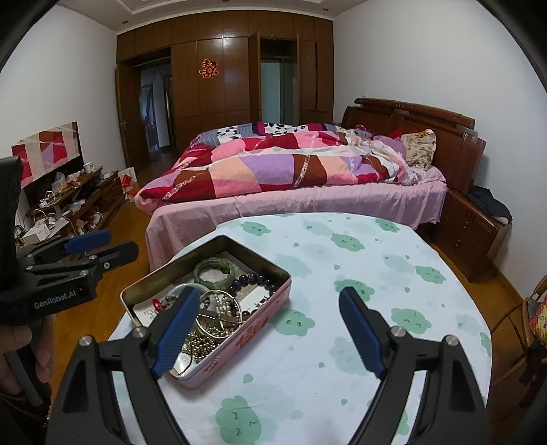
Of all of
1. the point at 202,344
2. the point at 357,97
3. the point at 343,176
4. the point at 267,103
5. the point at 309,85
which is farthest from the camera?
the point at 267,103

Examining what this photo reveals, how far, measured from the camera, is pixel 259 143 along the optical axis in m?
1.152

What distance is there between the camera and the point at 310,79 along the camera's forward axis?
264.1 cm

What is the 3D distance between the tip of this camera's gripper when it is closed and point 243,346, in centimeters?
14.9

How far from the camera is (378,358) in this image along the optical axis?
0.205 feet

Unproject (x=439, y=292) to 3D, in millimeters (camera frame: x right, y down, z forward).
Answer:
(301, 102, 262)

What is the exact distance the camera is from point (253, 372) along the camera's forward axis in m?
0.204

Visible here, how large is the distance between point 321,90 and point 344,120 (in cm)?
88.5

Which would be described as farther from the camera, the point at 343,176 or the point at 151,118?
the point at 151,118

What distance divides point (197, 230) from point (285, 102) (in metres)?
3.394

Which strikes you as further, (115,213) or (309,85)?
(309,85)

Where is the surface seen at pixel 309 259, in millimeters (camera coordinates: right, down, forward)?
(74, 45, 364)

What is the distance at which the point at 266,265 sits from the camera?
30.6 centimetres

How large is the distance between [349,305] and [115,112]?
356.0 cm

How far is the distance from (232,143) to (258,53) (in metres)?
2.229

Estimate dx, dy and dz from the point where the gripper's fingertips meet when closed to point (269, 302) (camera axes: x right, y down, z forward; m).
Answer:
(0.002, 0.046, 0.115)

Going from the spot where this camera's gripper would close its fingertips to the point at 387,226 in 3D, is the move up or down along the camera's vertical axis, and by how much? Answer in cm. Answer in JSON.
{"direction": "up", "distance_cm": 5.3}

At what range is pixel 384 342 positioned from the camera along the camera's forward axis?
0.065m

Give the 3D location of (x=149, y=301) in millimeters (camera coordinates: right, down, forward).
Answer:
(-175, 101, 267)

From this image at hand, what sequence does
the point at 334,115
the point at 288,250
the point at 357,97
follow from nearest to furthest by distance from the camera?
the point at 288,250 < the point at 357,97 < the point at 334,115

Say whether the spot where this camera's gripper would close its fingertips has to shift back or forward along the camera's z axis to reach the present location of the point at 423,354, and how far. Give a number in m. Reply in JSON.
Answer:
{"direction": "back", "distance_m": 0.074}

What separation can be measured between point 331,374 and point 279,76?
4350mm

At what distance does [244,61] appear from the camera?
237.1 centimetres

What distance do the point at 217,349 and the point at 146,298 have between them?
0.511 feet

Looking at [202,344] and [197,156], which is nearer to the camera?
[202,344]

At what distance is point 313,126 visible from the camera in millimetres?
2090

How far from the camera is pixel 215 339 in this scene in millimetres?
225
